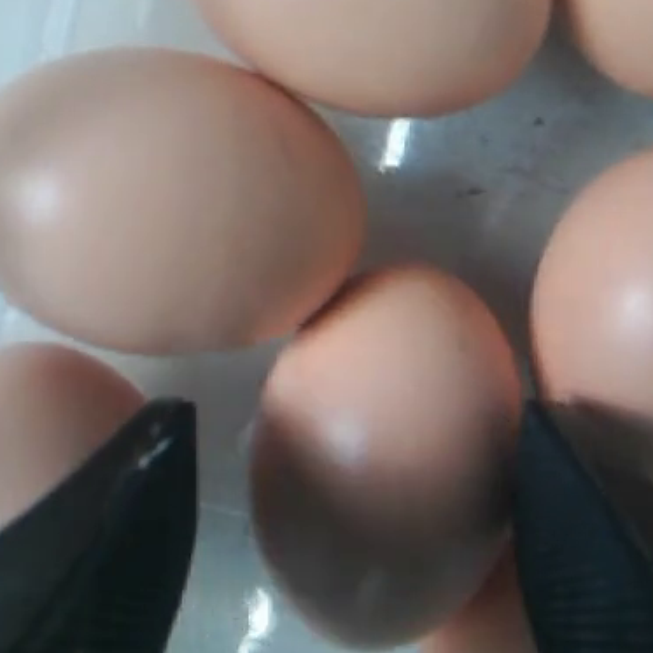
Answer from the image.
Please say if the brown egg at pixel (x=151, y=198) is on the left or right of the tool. Left, that's it.
